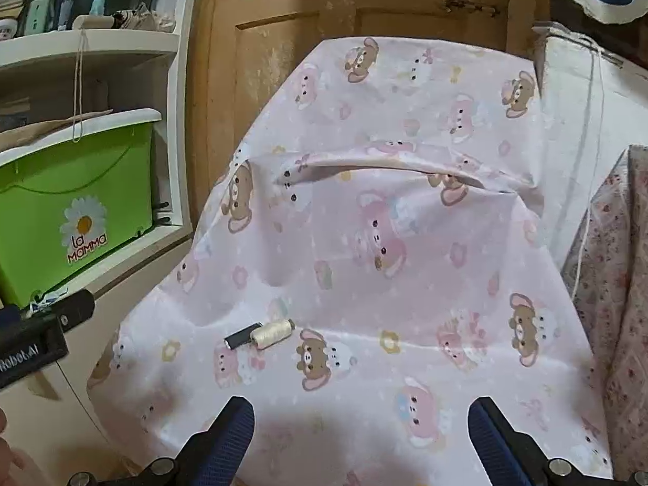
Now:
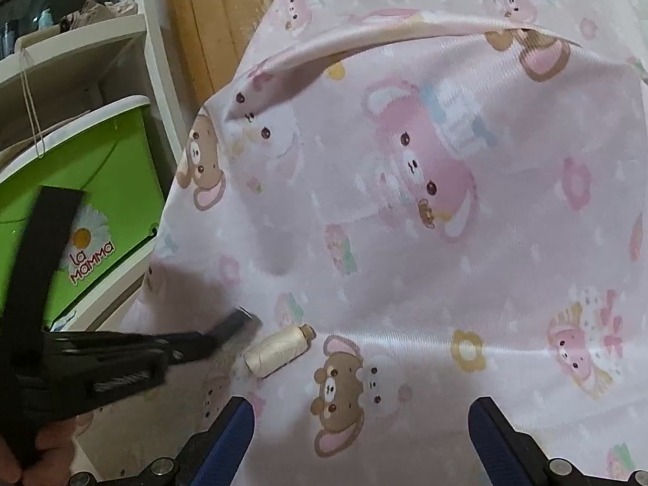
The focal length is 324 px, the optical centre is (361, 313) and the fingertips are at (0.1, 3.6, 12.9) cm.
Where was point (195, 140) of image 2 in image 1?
[236, 183]
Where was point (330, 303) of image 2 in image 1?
[309, 304]
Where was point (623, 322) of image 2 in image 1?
[485, 333]
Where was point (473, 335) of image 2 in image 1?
[393, 334]
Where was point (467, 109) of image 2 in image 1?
[409, 215]
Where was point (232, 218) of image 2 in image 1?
[250, 242]
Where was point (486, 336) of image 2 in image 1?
[400, 334]
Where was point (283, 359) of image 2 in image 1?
[277, 338]
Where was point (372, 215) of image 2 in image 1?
[347, 258]
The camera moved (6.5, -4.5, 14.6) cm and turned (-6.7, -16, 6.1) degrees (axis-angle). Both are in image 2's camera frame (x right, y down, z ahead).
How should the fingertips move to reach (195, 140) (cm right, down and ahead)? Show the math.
Same point in image 1: (236, 183)
Lens distortion: too large to triangulate
Estimated depth ≈ 21.2 cm
Right of the camera ≈ -13.7 cm
Down from the camera ≈ -14.3 cm
Offset = (right, down, depth) − fingertips = (-13.7, -14.3, 21.2) − (0.1, 3.6, 12.9) = (-13.8, -17.9, 8.3) cm
Between the fingers? no
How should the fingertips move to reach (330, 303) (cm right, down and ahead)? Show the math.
Same point in image 1: (309, 304)
Lens distortion: small
With the camera's turn undone = (309, 304) rotated by (6.7, 16, -6.1) degrees = (397, 267)
Shift in x = 397 − 330 = 67 px
Pixels from centre = 397 − 361 = 36 px
Depth = (focal length × move right − pixels from centre × move ahead) ÷ shift = (324 × 6.5 − 36 × 14.6) ÷ 67 = (2106 − 525.6) ÷ 67 = 1580.4 ÷ 67 = 23.6 cm
Right of the camera = (x − centre x) × depth ÷ focal length = (330 − 361) × 23.6 ÷ 324 = -2.3 cm
Down from the camera = (y − centre y) × depth ÷ focal length = (303 − 313) × 23.6 ÷ 324 = -0.7 cm
Offset = (right, down, depth) − fingertips = (-2.3, -0.7, 23.6) − (0.1, 3.6, 12.9) = (-2.4, -4.3, 10.7) cm
Between the fingers? no
